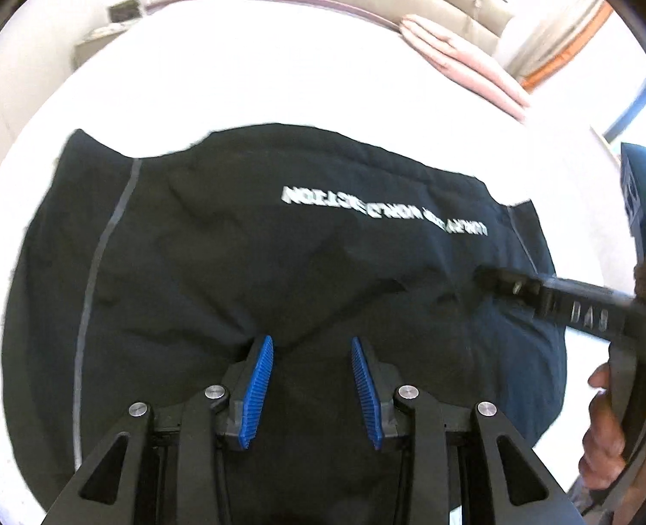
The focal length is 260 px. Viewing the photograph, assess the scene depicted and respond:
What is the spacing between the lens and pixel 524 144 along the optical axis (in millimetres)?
834

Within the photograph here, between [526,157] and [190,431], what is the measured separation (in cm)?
118.2

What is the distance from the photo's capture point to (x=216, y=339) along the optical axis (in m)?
0.112

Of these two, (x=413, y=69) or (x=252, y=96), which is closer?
(x=252, y=96)

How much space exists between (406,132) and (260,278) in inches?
18.00

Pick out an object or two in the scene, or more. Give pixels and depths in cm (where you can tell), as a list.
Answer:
- black jacket (243, 253): 12.7 cm
- nightstand (105, 35)
- white bed (276, 73): 42.4 cm

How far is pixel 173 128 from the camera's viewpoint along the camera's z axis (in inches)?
11.61

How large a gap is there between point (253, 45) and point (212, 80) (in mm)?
233

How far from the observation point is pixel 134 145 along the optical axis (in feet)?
0.870

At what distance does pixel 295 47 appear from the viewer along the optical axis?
516 millimetres

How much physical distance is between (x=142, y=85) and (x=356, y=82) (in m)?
0.446

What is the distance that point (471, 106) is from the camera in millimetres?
733

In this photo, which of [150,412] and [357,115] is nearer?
[150,412]

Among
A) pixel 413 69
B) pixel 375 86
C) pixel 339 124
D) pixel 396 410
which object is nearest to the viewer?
pixel 396 410

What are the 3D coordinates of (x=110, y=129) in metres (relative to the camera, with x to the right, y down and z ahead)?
(-0.315, -0.202, 0.263)

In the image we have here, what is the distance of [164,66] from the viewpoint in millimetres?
358

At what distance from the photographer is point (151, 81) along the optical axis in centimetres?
32.9

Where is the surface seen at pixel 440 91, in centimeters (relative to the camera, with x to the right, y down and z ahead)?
(38.5, -56.2, 67.6)
